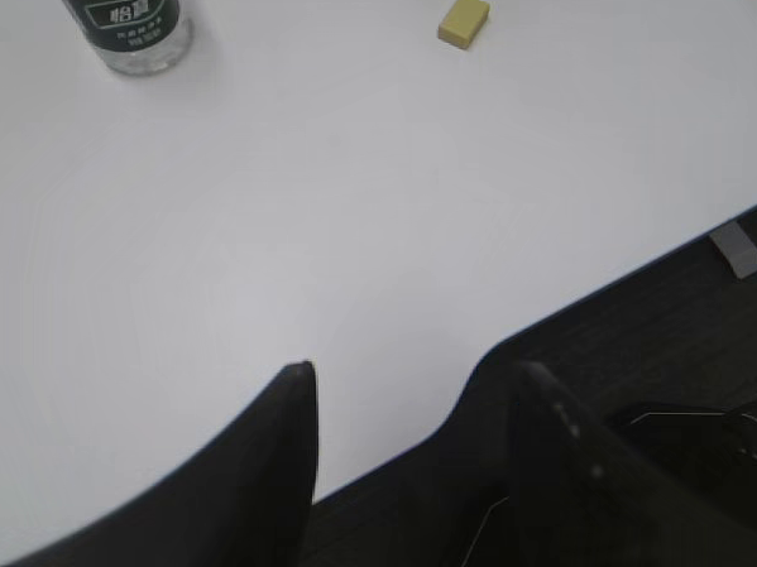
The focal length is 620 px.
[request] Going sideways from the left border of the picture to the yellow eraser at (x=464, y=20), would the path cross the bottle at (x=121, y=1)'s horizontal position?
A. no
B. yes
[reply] B
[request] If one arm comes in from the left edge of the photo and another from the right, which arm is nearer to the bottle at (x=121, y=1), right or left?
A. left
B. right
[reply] A
